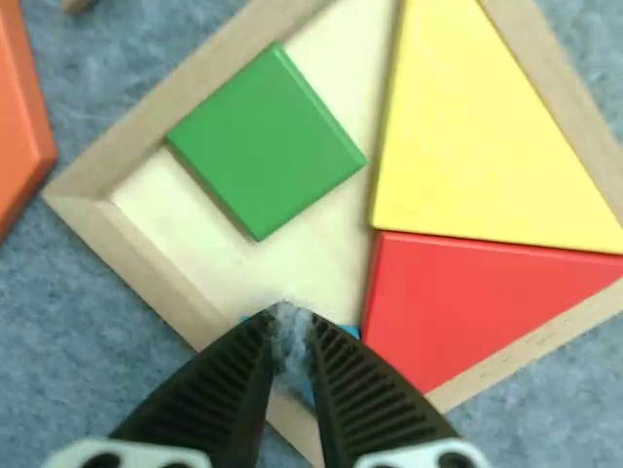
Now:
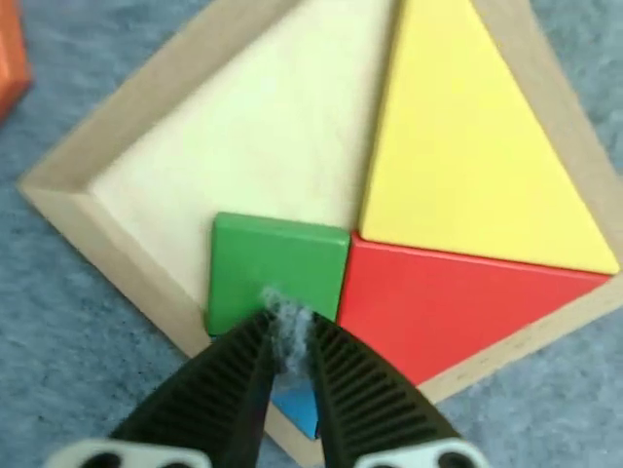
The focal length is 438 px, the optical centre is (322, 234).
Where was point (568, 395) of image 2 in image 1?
[604, 398]
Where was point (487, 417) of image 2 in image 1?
[530, 428]
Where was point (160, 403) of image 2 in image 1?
on the gripper
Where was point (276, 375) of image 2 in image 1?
on the gripper
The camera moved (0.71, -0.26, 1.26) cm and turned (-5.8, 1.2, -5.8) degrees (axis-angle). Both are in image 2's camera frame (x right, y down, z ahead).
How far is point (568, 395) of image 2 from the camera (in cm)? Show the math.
Same point in image 1: (604, 398)
Lens distortion: small
Without the rotation = (604, 398) rotated by (5.8, -1.2, 5.8) degrees = (567, 373)
Disparity in y = 373 - 395 = -22 px
Pixels from centre = 373 - 234 = 139 px
Depth = (focal length × move down - pixels from centre × move ahead) / disparity = (438 × (-0.26) - 139 × 1.26) / (-22) = (-113.88 - 175.14) / (-22) = -289.02 / (-22) = 13.1 cm
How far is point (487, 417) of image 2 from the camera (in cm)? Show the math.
Same point in image 1: (530, 428)
Lens distortion: small
Without the rotation = (530, 428) rotated by (5.8, -1.2, 5.8) degrees = (493, 394)
Disparity in y = 394 - 417 = -23 px
Pixels from centre = 394 - 234 = 160 px
Depth = (focal length × move down - pixels from centre × move ahead) / disparity = (438 × (-0.26) - 160 × 1.26) / (-23) = (-113.88 - 201.6) / (-23) = -315.48 / (-23) = 13.7 cm
